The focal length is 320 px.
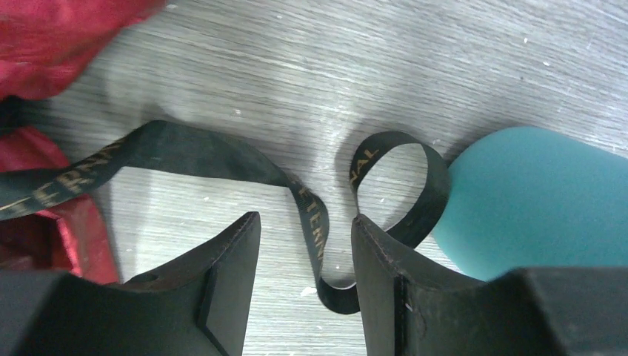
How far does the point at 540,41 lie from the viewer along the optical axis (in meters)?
0.18

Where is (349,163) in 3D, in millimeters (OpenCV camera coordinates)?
(23, -11, 189)

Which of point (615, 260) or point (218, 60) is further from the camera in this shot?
point (218, 60)

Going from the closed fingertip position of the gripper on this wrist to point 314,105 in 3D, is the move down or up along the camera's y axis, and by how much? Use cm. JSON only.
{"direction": "up", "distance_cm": 5.9}

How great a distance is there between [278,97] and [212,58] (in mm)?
37

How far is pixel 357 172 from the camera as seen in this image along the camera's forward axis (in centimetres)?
18.3

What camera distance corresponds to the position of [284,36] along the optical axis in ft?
0.51

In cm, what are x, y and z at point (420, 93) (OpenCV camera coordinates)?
(6.2, -4.9, 17.9)

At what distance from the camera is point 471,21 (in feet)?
0.55

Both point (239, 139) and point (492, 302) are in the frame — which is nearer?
point (492, 302)

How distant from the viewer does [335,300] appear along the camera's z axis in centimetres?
22.3

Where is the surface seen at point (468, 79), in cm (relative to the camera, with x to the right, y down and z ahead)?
(9.0, -5.8, 18.1)

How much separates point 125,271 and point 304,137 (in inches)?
5.27

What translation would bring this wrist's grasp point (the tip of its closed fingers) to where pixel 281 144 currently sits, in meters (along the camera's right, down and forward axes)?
(-0.013, -0.038, 0.027)

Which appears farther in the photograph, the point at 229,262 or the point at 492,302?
the point at 229,262

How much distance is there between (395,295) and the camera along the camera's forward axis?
0.07m

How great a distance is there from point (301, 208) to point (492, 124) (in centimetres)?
12.8

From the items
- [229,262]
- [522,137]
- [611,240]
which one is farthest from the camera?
[522,137]

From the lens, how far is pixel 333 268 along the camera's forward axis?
0.719 feet

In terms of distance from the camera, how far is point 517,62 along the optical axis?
0.596ft

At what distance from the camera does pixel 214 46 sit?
0.15 metres

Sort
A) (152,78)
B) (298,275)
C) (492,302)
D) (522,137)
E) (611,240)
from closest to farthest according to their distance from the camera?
(492,302) < (611,240) < (152,78) < (522,137) < (298,275)

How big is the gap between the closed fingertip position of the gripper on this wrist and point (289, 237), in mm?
57

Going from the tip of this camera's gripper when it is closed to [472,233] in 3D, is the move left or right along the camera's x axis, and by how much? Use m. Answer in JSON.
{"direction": "right", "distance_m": 0.089}

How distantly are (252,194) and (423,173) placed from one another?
106 mm

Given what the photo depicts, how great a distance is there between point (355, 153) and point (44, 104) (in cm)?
15.6

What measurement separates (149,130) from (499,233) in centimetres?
17.7
